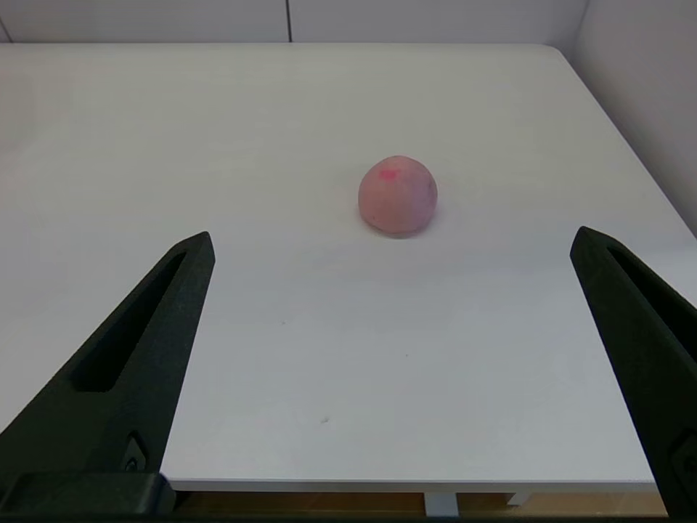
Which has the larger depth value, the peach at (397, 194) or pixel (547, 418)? peach at (397, 194)
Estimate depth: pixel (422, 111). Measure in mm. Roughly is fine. 532
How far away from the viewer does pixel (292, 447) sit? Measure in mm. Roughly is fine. 258
